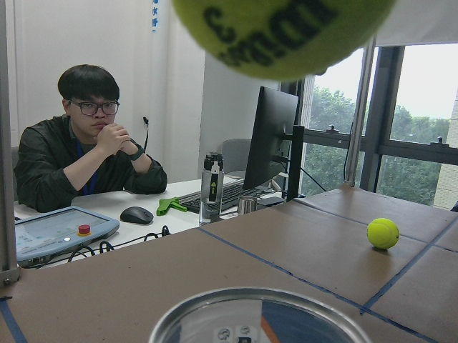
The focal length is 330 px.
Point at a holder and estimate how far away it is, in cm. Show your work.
Pixel: (257, 294)
Opposite edges: (164, 315), (345, 315)
Size in the image = 345 - 164 = 181 px
Real size: about 25.9 cm
Distance from the camera = focal length * real size / size in the image = 330 * 25.9 / 181 = 47.2 cm
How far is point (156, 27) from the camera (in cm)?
240.5
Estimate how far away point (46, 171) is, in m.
1.085
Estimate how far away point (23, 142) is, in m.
1.121
